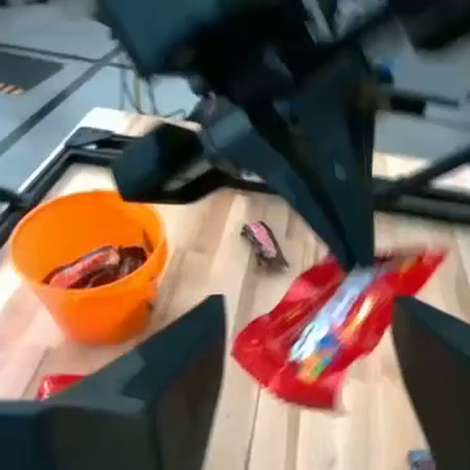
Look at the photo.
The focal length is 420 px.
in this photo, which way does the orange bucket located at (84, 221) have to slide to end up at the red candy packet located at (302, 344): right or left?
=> Right.
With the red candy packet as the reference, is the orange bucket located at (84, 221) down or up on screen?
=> Up.
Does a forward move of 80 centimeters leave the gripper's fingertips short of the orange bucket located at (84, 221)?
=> No.
